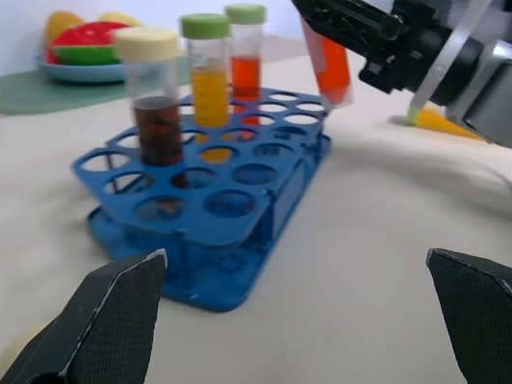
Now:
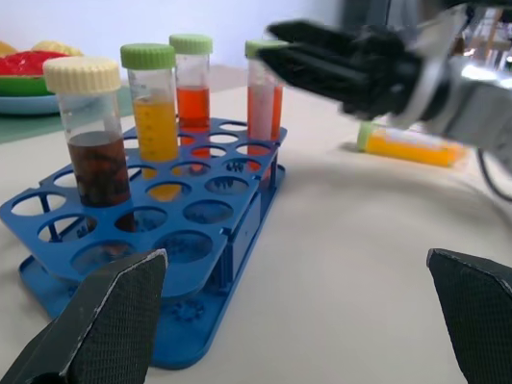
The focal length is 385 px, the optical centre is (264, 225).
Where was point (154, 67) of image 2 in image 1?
[210, 37]
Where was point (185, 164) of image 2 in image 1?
[235, 130]
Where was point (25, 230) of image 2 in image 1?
[93, 183]
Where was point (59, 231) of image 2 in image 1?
[122, 186]
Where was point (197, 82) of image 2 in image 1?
[250, 52]
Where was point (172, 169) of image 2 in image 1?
[223, 135]
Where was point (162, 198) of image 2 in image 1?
[212, 161]
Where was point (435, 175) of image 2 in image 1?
[487, 152]
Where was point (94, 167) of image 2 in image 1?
[153, 131]
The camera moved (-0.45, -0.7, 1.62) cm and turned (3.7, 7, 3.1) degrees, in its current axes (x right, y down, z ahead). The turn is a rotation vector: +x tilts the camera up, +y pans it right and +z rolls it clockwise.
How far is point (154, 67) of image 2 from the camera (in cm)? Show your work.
Match in image 1: (210, 37)
Lens distortion: small
With the camera's turn undone = (210, 37) rotated by (-3.7, -7, -3.1) degrees = (154, 67)
Disparity in x = 154 − 154 = 0 px, too small to triangulate
Depth ≈ 24.1 cm
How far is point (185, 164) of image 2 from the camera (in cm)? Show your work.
Match in image 1: (235, 130)
Lens distortion: small
With the camera's turn undone = (235, 130) rotated by (-3.7, -7, -3.1) degrees = (183, 158)
Disparity in y = 158 − 164 = -6 px, too small to triangulate
Depth ≈ 28.2 cm
